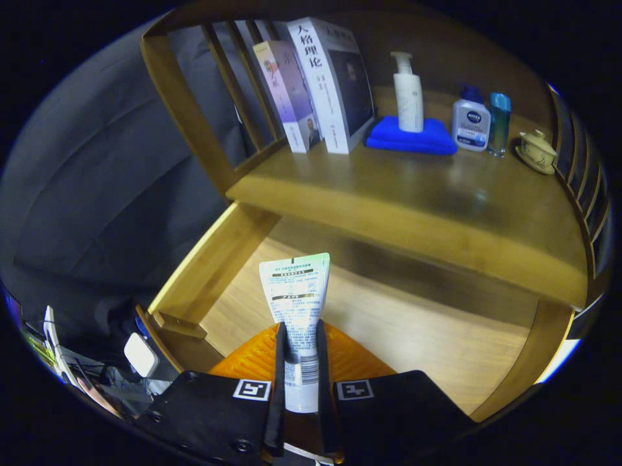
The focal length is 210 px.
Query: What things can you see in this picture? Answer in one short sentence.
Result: I can see books, a white pump bottle on a blue cloth, two other bottles, a small lidded cup, an open drawer and a tube in the gripper.
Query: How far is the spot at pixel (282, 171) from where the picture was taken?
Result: The camera sees the spot at pixel (282, 171) at a depth of 11.7 inches.
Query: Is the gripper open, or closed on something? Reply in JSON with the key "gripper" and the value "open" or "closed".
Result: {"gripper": "closed"}
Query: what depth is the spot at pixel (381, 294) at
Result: The depth of the spot at pixel (381, 294) is 9.9 inches.
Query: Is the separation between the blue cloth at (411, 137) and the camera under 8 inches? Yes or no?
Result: no
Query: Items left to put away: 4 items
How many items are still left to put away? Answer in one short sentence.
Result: There are 4 items left to put away.
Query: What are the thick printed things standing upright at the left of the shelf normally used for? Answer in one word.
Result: Reading
